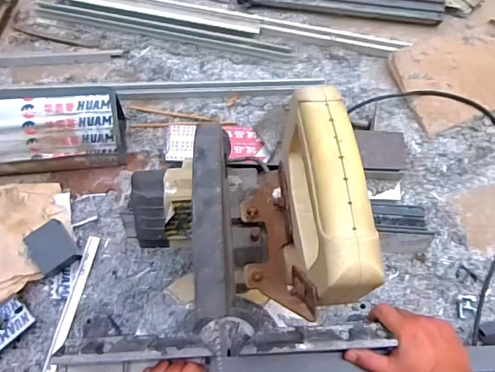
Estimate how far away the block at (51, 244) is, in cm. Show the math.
Endpoints: (38, 227), (64, 269)
Physical span: about 8.5 cm
Apparent span = sqrt((64 - 38)^2 + (269 - 227)^2) = 49 px
Focal length: about 440 px
Depth = focal length * physical span / apparent span = 440 * 8.5 / 49 = 76.3 cm
